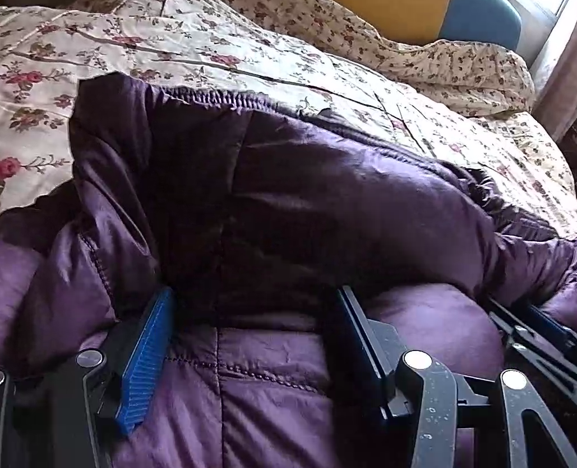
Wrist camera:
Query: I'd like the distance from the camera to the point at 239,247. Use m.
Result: About 0.112 m
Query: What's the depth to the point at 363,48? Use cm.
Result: About 79.8 cm
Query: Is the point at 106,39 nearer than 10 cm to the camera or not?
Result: Nope
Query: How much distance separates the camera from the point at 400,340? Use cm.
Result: About 9.0 cm
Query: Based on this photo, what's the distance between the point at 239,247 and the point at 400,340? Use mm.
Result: About 58 mm
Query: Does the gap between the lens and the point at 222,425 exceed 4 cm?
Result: Yep
